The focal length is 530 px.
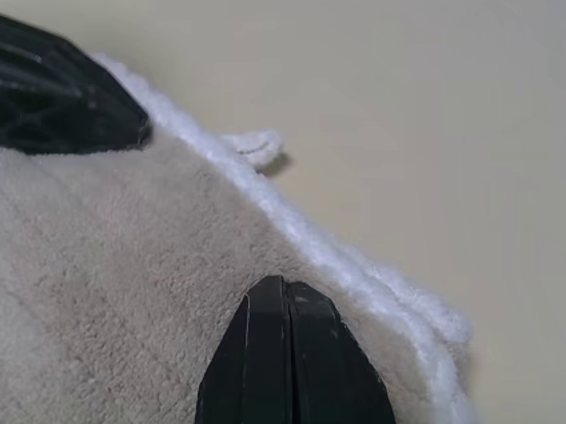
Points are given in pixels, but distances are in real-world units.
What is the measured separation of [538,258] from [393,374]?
0.066 m

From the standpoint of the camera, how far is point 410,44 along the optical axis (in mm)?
268

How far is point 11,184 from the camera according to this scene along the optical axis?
0.609ft

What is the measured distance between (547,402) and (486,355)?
18mm

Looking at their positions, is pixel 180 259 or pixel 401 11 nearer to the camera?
pixel 180 259

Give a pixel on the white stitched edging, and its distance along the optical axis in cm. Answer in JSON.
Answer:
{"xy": [367, 270], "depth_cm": 17.6}

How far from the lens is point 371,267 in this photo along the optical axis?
0.178 metres

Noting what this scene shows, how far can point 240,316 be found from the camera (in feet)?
0.436

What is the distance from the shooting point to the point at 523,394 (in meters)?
0.141

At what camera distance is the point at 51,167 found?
192 millimetres

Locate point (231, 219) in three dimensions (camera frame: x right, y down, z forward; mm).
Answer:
(-18, 3, 186)

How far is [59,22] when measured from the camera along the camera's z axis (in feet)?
0.869

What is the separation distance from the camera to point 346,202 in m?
0.188

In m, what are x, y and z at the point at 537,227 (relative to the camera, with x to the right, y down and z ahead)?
(0.085, 0.006, 0.186)

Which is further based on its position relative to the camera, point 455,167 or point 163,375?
point 455,167

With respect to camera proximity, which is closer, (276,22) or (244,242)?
(244,242)

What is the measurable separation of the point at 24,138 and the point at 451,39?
206 mm

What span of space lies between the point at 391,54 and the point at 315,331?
0.176 meters
